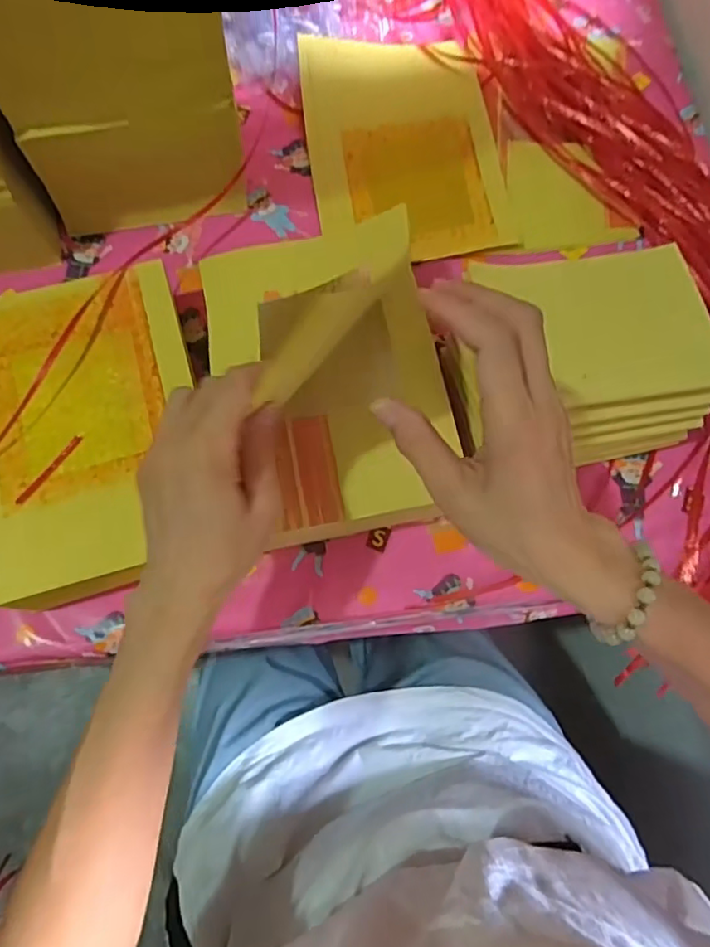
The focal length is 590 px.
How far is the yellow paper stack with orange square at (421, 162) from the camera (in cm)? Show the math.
Endpoints: (413, 47), (413, 261)
Physical span ≈ 20.1 cm
Span in pixels = 261 - 47 = 214 px
Depth = focal length · physical span / span in pixels = 590 · 20.1 / 214 = 55.4 cm
